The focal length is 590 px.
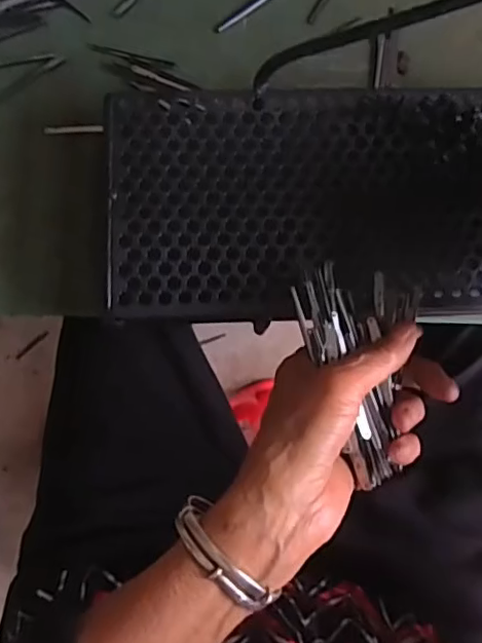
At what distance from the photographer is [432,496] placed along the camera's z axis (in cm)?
48.3

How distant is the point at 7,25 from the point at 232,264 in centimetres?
25.6

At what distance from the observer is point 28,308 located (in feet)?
1.349

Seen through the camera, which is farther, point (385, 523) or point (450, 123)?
point (385, 523)

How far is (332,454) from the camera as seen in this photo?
28.2 centimetres

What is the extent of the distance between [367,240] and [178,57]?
0.670 feet

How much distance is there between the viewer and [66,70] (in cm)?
41.8

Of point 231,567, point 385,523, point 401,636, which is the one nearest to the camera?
point 231,567

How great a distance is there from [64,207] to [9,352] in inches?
24.40

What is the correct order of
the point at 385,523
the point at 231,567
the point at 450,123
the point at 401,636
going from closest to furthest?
the point at 231,567, the point at 450,123, the point at 401,636, the point at 385,523

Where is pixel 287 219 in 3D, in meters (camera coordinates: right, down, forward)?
(0.028, -0.063, 0.355)

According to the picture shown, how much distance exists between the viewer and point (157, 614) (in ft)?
0.883

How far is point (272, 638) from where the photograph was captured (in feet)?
1.148

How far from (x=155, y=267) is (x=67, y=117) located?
0.497 feet

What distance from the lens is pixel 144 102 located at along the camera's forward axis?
36.3cm

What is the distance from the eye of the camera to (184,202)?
35.5cm

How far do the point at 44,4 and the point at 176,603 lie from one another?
406 mm

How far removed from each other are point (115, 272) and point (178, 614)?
184 millimetres

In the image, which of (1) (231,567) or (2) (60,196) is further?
(2) (60,196)

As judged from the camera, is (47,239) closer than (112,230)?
No

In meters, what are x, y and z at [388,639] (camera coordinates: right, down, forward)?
(0.095, 0.203, 0.386)

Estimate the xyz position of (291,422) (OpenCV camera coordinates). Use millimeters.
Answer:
(24, 48, 281)

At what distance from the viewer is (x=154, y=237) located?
352 mm
